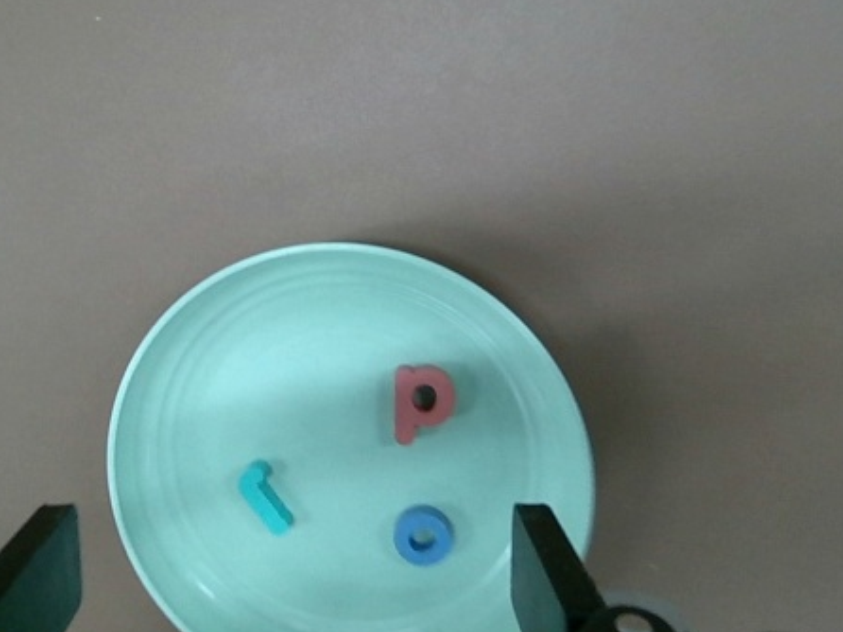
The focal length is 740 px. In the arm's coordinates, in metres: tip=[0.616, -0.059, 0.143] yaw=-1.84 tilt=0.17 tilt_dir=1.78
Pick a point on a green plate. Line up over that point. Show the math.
Green plate: at (188, 405)
Spot straight below the gripper: (370, 337)
Error right in the image ≈ -0.080 m
Error up in the image ≈ -0.031 m
Image right, in the arm's axes = (cos(yaw), sin(yaw)) = (cos(-1.84), sin(-1.84)) = (-0.266, -0.964)
Image up, in the arm's axes = (-sin(yaw), cos(yaw)) = (0.964, -0.266)
Move = error right * image right + error up * image up = -0.080 * (-0.266, -0.964) + (-0.031) * (0.964, -0.266) = (-0.009, 0.085) m
Goal = tip + move = (0.616, -0.059) + (-0.009, 0.085) = (0.607, 0.026) m
Distance to move = sqrt((-0.009)^2 + 0.085^2) = 0.085 m
Lined up before the move (within 0.02 m)? 0.085 >= 0.02, so no
